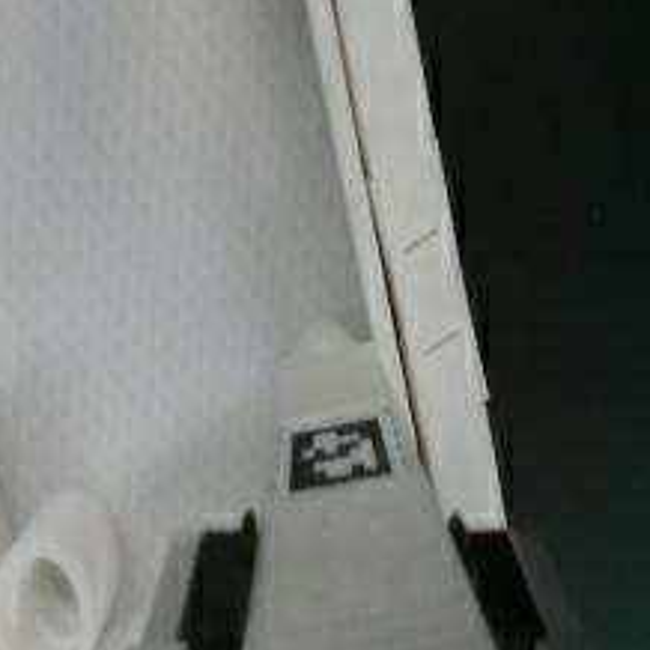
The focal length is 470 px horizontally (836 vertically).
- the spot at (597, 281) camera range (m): 0.175
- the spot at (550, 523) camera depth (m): 0.186
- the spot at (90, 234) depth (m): 0.165
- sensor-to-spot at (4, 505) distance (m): 0.175
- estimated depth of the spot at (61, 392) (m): 0.172
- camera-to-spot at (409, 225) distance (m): 0.143
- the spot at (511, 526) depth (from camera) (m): 0.186
